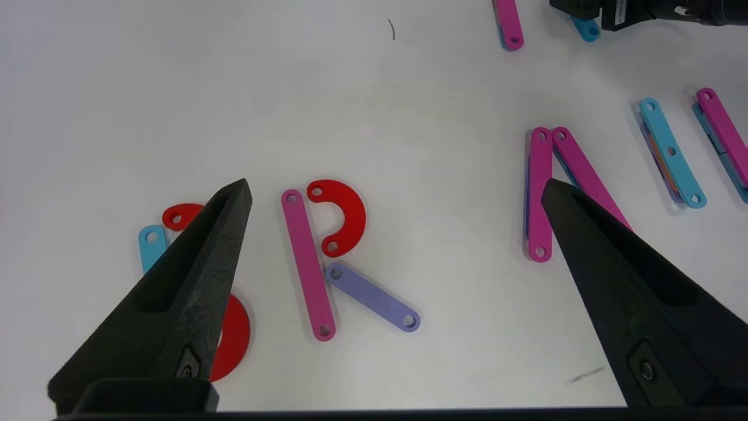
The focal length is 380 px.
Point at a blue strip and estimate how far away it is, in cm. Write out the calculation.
Location: (694, 197)
Endpoints: (643, 100), (698, 208)
Size in the image = sqrt((698 - 643)**2 + (208 - 100)**2) = 121 px
Actual size ~ 11.8 cm
Depth = focal length * actual size / size in the image = 380 * 11.8 / 121 = 37.1 cm
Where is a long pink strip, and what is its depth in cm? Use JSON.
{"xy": [541, 144], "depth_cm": 35.6}
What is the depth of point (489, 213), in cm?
34.3
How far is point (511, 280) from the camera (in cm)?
32.6
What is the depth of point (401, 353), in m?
0.302
